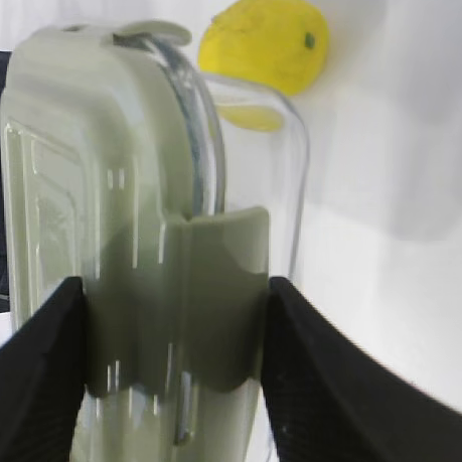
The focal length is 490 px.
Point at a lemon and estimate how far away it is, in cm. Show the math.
Pixel: (269, 40)
Edge pixels: (213, 22), (326, 55)
Apparent size = √((326 - 213)² + (55 - 22)²) = 118 px
Real size ≈ 5.4 cm
Depth = focal length × real size / apparent size = 490 × 5.4 / 118 = 22.4 cm
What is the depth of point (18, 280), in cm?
16.6
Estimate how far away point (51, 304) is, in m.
0.100
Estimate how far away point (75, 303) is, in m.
0.101
